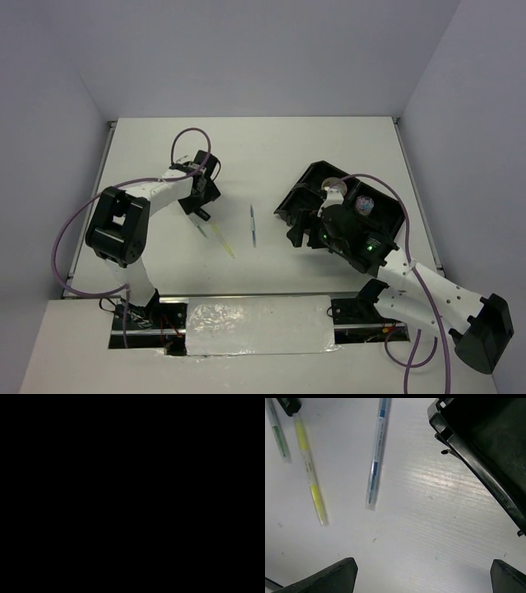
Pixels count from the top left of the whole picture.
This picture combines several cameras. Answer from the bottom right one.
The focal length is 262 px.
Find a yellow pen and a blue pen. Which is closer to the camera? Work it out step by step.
Yellow pen: pixel (309, 474), depth ≈ 33.4 cm
Blue pen: pixel (378, 440), depth ≈ 28.7 cm
Depths: 28.7 < 33.4
Closer to the camera: blue pen
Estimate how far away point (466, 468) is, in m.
0.250
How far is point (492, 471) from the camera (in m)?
0.169
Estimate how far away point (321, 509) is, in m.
0.329
